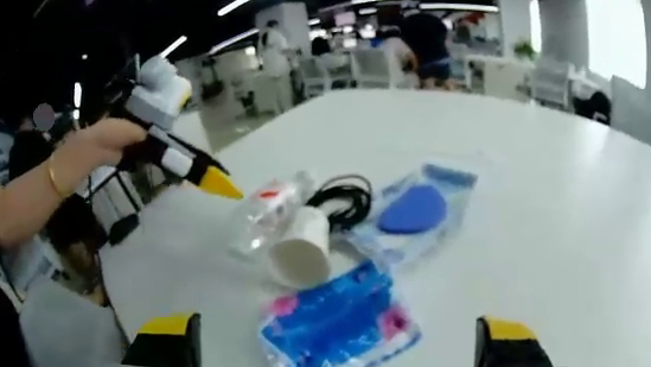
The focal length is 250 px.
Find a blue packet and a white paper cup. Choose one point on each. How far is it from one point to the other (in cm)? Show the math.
Blue packet: pixel (327, 333), depth ~ 20.3 cm
White paper cup: pixel (299, 257), depth ~ 25.1 cm
Gap in the image plane ~ 6.7 cm
Depth gap = 25.1 - 20.3 = 4.8 cm
Total distance = sqrt(gap in the image plane**2 + depth gap**2) = sqrt(6.7**2 + 4.8**2) = 8.2 cm
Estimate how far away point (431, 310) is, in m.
0.221
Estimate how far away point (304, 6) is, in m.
4.284
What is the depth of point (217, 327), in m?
0.242
